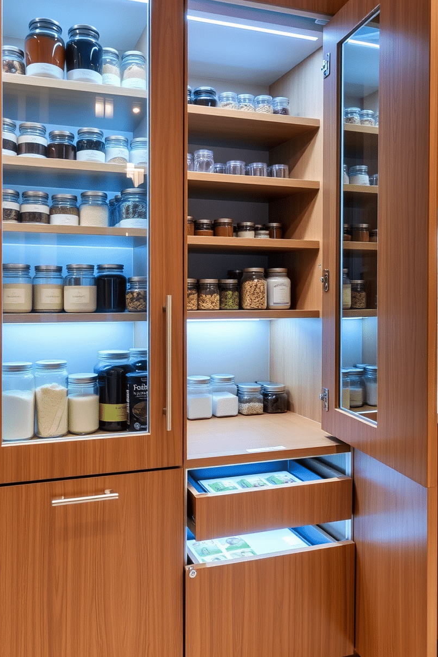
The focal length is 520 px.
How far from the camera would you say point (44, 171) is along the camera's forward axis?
1.42 metres

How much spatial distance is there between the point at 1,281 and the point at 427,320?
1.07 m

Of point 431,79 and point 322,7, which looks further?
point 322,7

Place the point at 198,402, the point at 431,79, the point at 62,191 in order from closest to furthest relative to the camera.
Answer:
the point at 431,79, the point at 62,191, the point at 198,402

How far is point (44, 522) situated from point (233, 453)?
1.86ft

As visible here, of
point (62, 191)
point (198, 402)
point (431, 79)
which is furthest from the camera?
point (198, 402)

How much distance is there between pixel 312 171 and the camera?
6.47 feet

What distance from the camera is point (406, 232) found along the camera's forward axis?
1.33m

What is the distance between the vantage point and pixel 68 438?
1.41 meters

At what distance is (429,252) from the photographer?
124cm

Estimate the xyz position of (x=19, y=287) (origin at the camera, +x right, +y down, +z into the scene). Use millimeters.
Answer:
(-539, -111, 1379)

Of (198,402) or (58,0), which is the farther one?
(198,402)

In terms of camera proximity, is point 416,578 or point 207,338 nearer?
point 416,578

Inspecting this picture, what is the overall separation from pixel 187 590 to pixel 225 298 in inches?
38.5

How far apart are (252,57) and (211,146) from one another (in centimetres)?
36

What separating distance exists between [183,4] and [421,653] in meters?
1.86

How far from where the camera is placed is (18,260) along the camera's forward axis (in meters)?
1.38

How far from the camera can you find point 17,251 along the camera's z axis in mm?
1374

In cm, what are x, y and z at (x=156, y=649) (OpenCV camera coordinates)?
(-18, 93, 149)

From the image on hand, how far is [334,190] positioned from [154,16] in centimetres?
74

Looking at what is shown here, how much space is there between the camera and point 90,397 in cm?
148

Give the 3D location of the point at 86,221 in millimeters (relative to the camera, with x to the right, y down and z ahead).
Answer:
(-381, -308, 1474)

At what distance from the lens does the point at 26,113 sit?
1.39 metres
